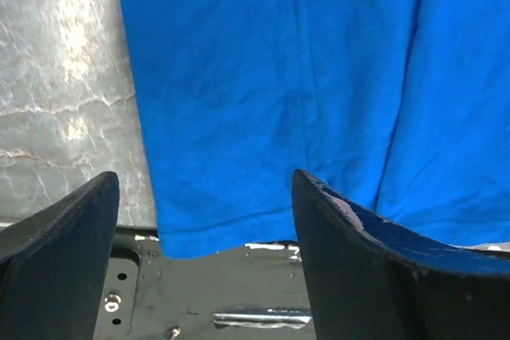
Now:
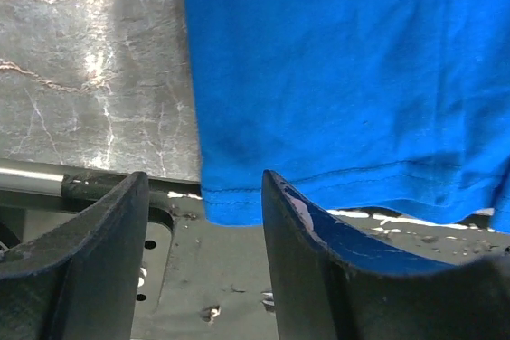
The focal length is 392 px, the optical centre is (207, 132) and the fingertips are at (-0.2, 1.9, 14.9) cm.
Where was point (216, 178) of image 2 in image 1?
[168, 224]
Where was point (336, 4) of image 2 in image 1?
[233, 108]
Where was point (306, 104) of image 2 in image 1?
[223, 170]
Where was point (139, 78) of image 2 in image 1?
[111, 157]
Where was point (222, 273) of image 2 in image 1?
[179, 299]
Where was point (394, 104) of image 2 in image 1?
[283, 167]
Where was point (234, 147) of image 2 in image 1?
[178, 201]
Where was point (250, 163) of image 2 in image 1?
[191, 211]
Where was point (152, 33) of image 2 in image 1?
[118, 129]
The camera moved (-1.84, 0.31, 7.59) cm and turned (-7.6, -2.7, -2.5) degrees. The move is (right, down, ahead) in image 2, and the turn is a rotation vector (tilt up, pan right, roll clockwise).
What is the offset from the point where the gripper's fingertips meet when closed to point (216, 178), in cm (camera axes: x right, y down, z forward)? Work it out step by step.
In image 1: (168, 224)
Lens distortion: small
With the camera's turn undone = (168, 224) rotated by (7.6, 2.7, 2.5) degrees = (184, 169)
Disparity in x = 184 - 216 = -32 px
Pixels from centre = 184 - 207 = -23 px
Depth = (focal length * move right - pixels from centre * move ahead) / disparity = (392 * (-1.84) - (-23) * 7.59) / (-32) = (-721.28 - (-174.57)) / (-32) = -546.71 / (-32) = 17.1 cm
Right of the camera = (x - centre x) * depth / focal length = (216 - 207) * 17.1 / 392 = 0.4 cm
Down from the camera = (y - centre y) * depth / focal length = (178 - 132) * 17.1 / 392 = 2.0 cm
Offset = (right, down, depth) - fingertips = (0.4, 2.0, 17.1) - (-0.2, 1.9, 14.9) = (0.6, 0.1, 2.2) cm
Between the fingers? maybe
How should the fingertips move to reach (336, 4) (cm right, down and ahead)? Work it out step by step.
In image 1: (233, 108)
Lens distortion: small
With the camera's turn undone = (233, 108) rotated by (7.6, 2.7, 2.5) degrees = (254, 56)
Disparity in x = 254 - 336 = -82 px
Pixels from centre = 254 - 207 = 47 px
Depth = (focal length * move right - pixels from centre * move ahead) / disparity = (392 * (-1.84) - 47 * 7.59) / (-82) = (-721.28 - 356.73) / (-82) = -1078.01 / (-82) = 13.1 cm
Right of the camera = (x - centre x) * depth / focal length = (336 - 207) * 13.1 / 392 = 4.3 cm
Down from the camera = (y - centre y) * depth / focal length = (4 - 132) * 13.1 / 392 = -4.3 cm
Offset = (right, down, depth) - fingertips = (4.3, -4.3, 13.1) - (-0.2, 1.9, 14.9) = (4.5, -6.2, -1.8) cm
Between the fingers? no
